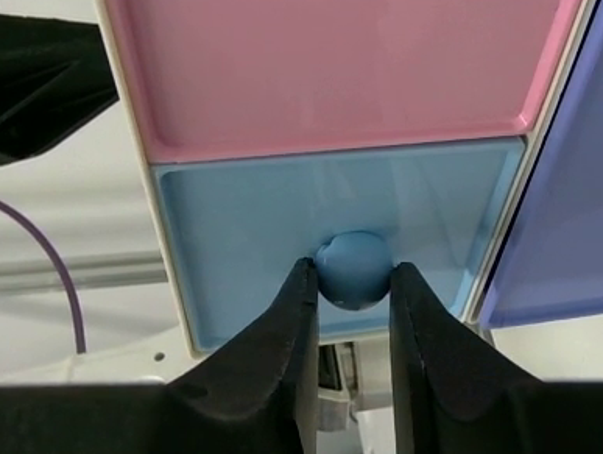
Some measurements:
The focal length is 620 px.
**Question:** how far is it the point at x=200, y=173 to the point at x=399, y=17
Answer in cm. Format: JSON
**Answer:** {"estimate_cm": 4.8}

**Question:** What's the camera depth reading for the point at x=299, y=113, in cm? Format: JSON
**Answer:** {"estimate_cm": 11.1}

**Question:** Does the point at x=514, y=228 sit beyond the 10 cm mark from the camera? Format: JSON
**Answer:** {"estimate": true}

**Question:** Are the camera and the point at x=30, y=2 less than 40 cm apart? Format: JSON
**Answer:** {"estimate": false}

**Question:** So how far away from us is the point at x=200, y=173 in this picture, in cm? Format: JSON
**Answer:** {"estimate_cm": 12.0}

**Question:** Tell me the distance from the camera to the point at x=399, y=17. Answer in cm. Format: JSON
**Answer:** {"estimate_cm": 9.7}

